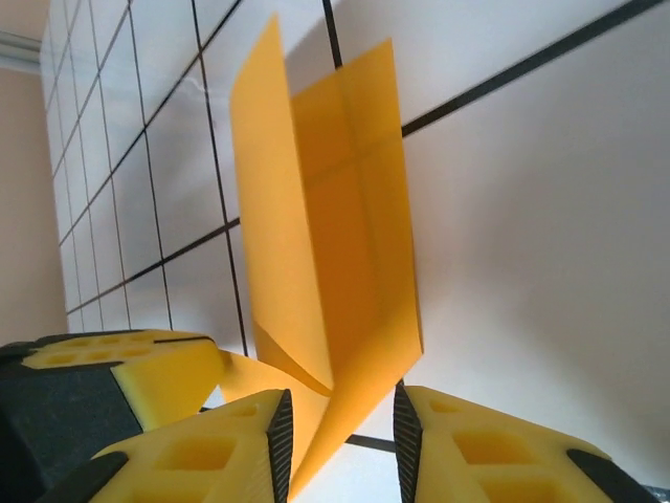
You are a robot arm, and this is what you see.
I'm trying to figure out how much farther back pixel column 88, row 146 is than pixel column 469, row 368. Any idea? Give it in centimeters. Just the number. 31.6
I'm trying to figure out how much farther back pixel column 654, row 481 is than pixel column 544, row 449. Any idea? Give it in centimeters. Just the number. 2.4
I'm trying to figure out how much farther back pixel column 422, row 350 is than pixel column 460, row 414. Any idea? Give it in centimeters. Just the number. 5.5
